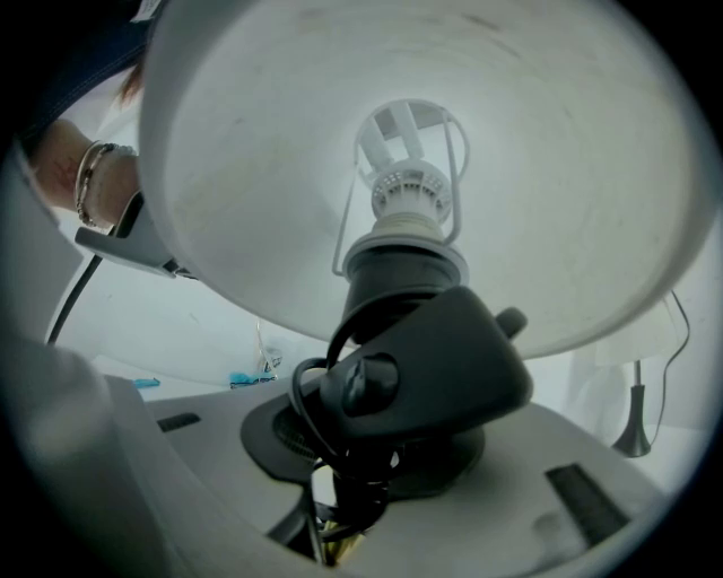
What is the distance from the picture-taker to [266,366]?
496mm

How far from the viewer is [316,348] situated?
1.988ft

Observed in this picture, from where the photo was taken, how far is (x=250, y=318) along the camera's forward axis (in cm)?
51.0
